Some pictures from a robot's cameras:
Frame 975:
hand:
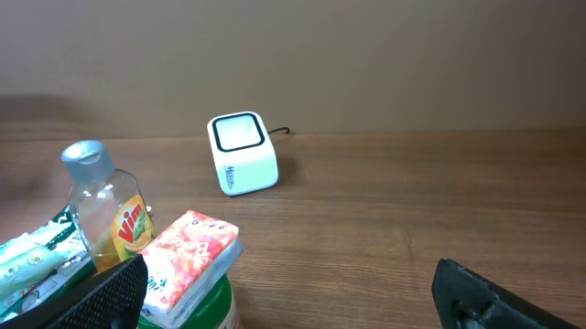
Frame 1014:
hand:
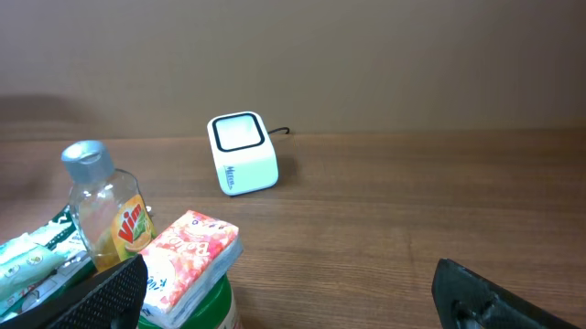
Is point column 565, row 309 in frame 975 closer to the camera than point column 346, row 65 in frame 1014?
yep
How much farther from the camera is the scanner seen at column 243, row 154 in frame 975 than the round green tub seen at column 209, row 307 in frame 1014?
242 mm
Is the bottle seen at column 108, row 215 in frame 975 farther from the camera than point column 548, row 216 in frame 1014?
nope
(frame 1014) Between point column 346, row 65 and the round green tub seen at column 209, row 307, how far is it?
about 476 mm
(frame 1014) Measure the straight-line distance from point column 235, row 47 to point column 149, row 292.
about 488 mm
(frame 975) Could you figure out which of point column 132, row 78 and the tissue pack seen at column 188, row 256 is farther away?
point column 132, row 78
